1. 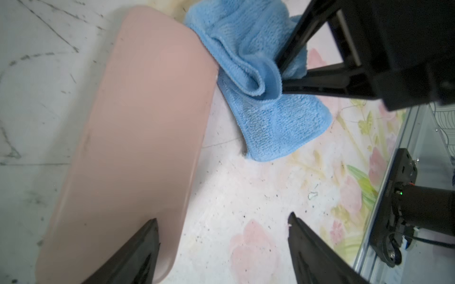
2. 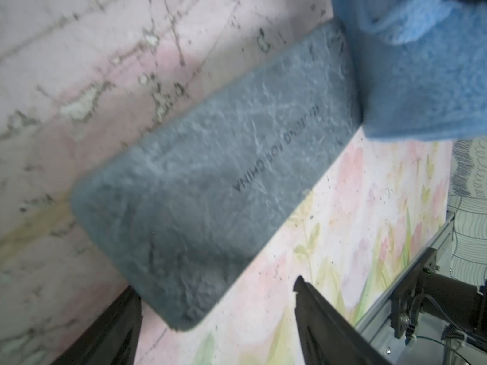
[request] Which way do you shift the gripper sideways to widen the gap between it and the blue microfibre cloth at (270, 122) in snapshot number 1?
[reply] left
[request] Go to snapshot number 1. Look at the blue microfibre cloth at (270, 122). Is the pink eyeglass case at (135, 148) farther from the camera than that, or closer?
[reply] closer
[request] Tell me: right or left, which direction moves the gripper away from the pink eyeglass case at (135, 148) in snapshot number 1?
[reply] right
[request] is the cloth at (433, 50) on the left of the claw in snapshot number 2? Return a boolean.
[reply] false
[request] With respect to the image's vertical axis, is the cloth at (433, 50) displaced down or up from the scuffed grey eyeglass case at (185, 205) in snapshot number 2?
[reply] up
